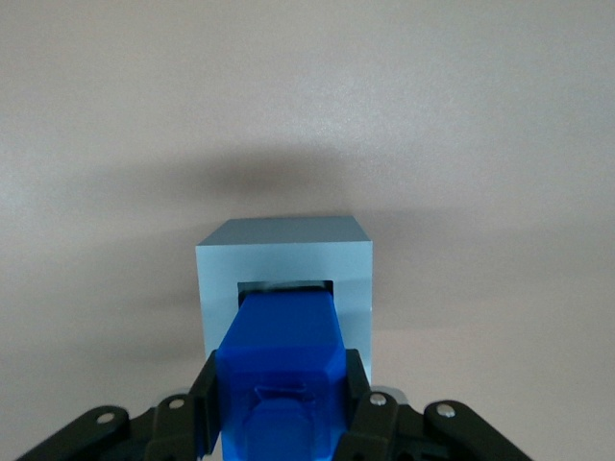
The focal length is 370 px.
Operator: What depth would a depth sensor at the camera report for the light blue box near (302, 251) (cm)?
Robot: Estimated at 19.5 cm.
